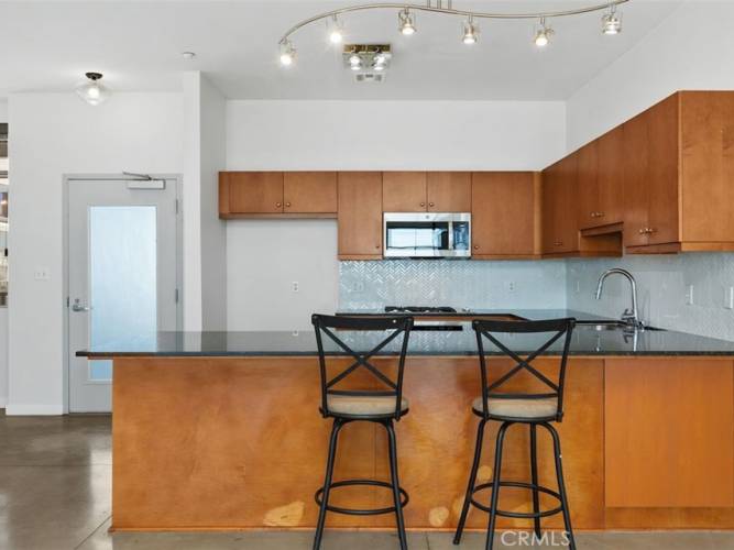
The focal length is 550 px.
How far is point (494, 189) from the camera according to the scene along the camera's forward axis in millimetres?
4815

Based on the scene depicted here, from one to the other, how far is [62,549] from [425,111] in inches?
165

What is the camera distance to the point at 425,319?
184 inches

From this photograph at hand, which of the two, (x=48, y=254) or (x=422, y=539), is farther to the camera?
(x=48, y=254)

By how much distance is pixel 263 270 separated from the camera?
5154mm

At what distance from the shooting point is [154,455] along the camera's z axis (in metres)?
2.80

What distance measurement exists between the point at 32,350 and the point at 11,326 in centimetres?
29

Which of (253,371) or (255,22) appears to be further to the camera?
(255,22)

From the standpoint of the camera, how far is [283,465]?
2.79 m

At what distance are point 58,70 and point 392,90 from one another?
2670 millimetres

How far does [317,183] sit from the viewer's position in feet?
15.9

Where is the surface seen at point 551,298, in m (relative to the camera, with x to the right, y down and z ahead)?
(1.72, 0.22, 5.11)

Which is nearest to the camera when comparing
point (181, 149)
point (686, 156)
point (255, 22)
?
point (686, 156)

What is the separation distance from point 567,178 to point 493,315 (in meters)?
1.30

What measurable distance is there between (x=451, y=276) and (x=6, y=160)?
4.39 metres

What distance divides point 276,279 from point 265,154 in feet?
3.77

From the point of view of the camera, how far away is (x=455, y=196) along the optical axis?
481 centimetres

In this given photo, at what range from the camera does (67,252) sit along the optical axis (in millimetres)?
5154

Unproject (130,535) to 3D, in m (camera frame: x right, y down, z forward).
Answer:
(-1.16, 1.28, 2.77)

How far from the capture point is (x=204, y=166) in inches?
177

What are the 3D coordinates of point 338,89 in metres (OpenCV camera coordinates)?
(-0.24, -1.60, 4.79)

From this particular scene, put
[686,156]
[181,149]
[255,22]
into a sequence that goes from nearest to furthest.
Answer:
[686,156] → [255,22] → [181,149]
